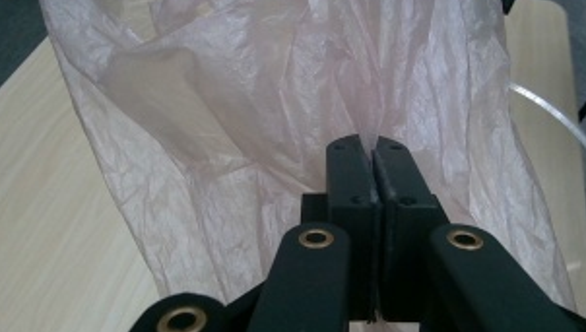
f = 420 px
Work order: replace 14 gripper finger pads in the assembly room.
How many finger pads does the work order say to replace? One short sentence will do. The work order says to replace 14 gripper finger pads.
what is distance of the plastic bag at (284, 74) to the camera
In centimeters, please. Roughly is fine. 17 centimetres.
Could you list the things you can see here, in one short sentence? I can see a black gripper, a crumpled translucent plastic bag, a light wood-look tabletop and a thin white strip or cable.
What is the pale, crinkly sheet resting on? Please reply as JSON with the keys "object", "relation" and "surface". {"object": "plastic bag", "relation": "on", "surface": "wooden table"}
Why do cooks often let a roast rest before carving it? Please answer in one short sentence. Resting helps the meat hold on to its juices when it is cut.
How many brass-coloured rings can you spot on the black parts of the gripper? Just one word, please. Three
